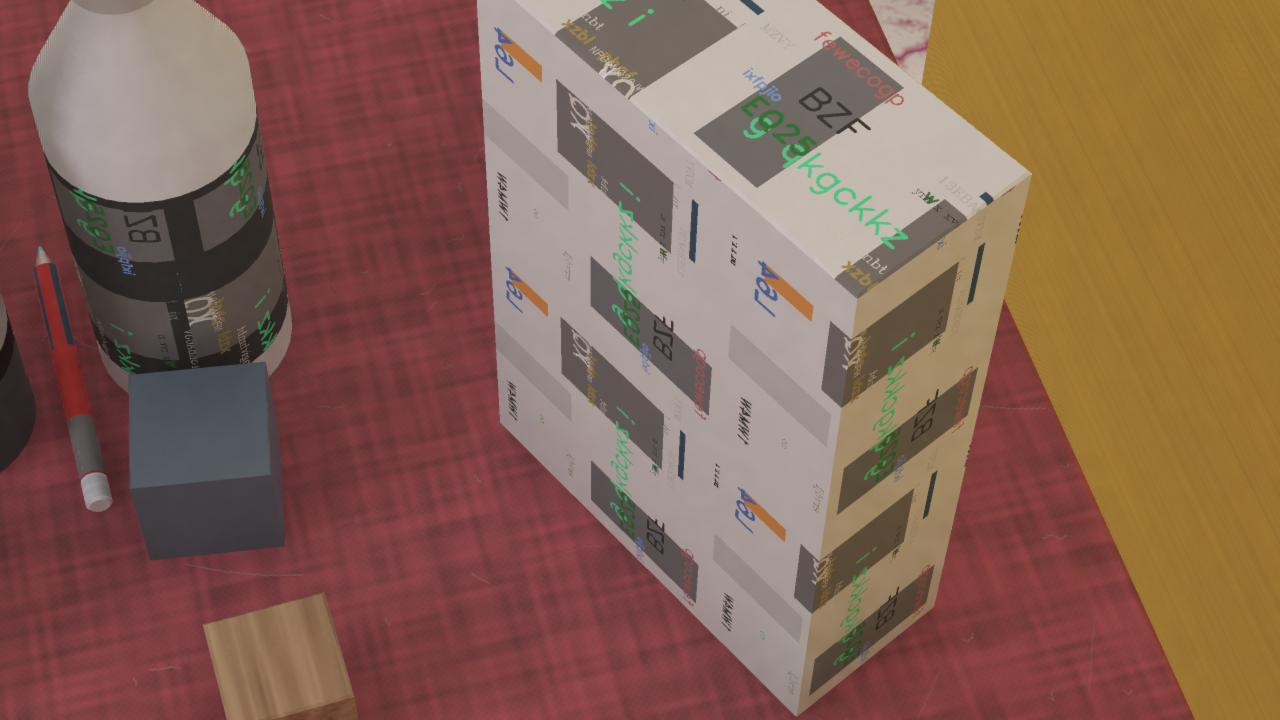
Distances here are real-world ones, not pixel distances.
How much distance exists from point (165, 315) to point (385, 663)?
0.134 metres

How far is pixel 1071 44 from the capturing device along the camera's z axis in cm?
134.0

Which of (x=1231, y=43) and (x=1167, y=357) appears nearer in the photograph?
(x=1231, y=43)

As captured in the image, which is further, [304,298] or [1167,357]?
[1167,357]

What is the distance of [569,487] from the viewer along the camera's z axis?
816 millimetres

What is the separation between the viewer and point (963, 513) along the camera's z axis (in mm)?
816

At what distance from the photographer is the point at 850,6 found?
3.125 ft

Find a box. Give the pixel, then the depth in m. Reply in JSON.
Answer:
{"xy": [745, 306], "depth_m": 0.641}

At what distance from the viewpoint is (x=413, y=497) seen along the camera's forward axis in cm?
81.6

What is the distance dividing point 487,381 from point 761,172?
251 millimetres

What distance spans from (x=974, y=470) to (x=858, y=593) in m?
0.109

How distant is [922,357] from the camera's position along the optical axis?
646mm

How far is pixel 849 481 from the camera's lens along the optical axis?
668 mm

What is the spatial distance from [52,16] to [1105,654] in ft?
1.539

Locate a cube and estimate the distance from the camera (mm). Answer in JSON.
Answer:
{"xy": [205, 461], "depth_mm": 771}

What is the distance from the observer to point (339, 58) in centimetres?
93.2

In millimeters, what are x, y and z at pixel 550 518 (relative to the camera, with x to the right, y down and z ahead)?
(-30, 53, 812)

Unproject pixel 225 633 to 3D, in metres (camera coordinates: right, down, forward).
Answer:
(-0.126, 0.083, 0.742)

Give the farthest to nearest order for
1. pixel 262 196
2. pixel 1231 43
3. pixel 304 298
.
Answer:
pixel 1231 43, pixel 304 298, pixel 262 196
